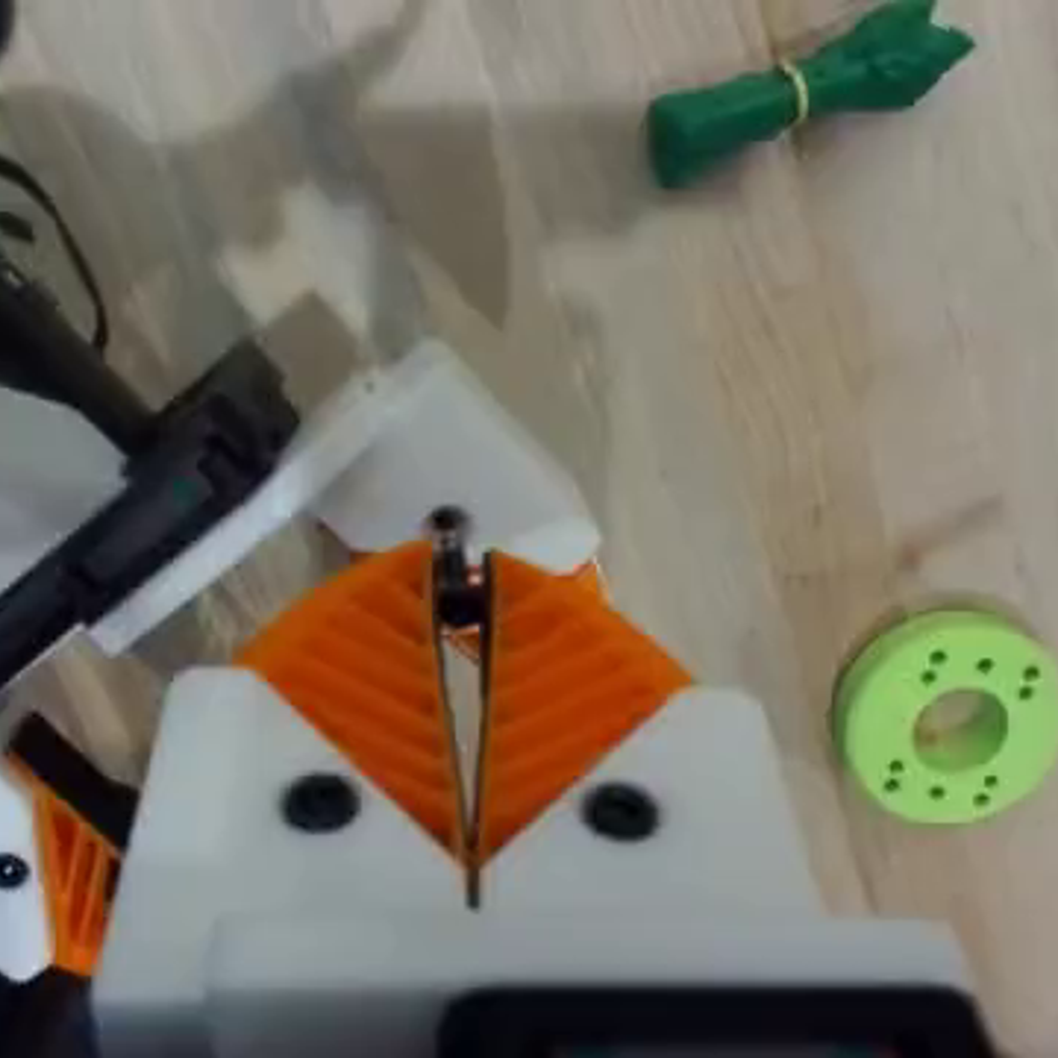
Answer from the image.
Would the green disc make it through a 5 centimetres-wide passage? Answer in JSON.

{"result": false}

How far does the green disc lie from the point of view of this shot (centimetres)? Answer in JSON.

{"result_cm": 43.7}

